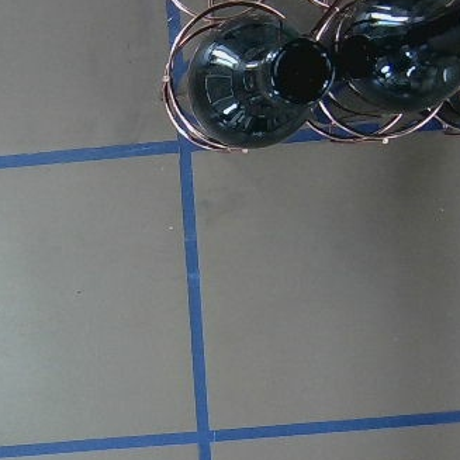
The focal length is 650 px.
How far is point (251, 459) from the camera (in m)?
0.54
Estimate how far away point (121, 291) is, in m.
0.52
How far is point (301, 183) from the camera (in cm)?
51.0
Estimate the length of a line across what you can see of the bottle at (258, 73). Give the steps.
Actual size ≈ 6.9 cm
Edges: (216, 138), (289, 28)
Size in pixels = √((289 - 216)² + (138 - 28)²) = 132 px
